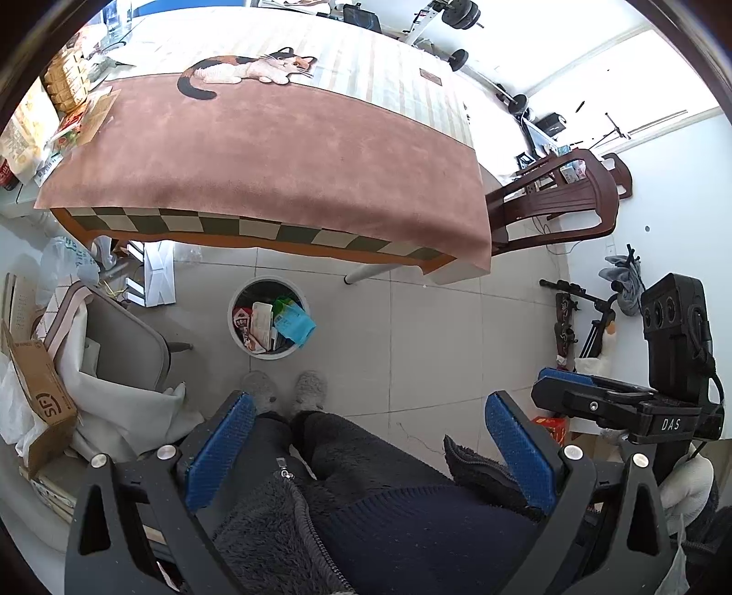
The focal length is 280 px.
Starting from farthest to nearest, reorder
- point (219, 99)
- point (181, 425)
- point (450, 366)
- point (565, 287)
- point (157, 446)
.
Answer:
point (565, 287) > point (450, 366) > point (181, 425) > point (157, 446) > point (219, 99)

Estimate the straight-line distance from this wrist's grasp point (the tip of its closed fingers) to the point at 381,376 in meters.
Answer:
1.098

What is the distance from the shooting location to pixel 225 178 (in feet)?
1.151

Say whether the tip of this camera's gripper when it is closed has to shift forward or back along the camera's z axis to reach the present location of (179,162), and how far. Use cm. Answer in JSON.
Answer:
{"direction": "forward", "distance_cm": 18.9}

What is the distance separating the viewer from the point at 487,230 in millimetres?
565

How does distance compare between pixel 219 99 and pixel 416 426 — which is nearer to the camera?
pixel 219 99

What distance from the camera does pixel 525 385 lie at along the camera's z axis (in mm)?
1596

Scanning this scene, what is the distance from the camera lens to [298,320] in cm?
81.8

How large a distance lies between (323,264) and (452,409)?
94.7cm

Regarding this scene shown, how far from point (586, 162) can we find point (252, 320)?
4.472 feet

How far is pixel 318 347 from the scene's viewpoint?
1104 millimetres

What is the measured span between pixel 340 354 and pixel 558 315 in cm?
171.7

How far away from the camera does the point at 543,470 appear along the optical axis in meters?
0.066

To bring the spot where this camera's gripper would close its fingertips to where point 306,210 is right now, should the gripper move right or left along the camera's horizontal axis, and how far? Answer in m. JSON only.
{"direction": "left", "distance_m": 0.095}

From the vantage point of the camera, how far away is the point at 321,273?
3.765 ft

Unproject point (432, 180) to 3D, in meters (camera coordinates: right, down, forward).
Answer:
(0.129, -0.257, 0.513)

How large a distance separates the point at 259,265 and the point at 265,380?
0.444 metres

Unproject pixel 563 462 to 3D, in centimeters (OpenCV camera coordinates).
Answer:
(6.3, 4.9, 6.4)

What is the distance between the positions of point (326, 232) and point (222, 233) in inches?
8.37

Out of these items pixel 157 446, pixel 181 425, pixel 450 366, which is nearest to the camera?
pixel 157 446

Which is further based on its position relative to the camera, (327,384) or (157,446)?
(327,384)

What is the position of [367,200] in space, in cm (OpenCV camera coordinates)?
(-0.1, -18.0, 44.5)

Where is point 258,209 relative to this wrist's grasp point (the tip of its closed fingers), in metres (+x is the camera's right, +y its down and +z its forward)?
(-0.166, -0.185, 0.254)

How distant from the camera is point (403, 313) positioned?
1.277 meters

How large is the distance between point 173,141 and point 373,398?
1.130 m

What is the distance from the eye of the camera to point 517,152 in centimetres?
203.9

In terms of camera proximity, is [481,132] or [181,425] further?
[481,132]
